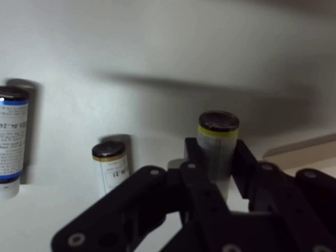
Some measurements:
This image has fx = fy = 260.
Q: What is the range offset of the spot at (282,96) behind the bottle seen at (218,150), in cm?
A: 4 centimetres
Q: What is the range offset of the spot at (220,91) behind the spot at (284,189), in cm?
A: 8 centimetres
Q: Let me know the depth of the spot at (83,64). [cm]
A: 18 centimetres
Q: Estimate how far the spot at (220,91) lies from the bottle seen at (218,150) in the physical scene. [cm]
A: 6 centimetres
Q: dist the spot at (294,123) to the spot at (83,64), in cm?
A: 16 centimetres
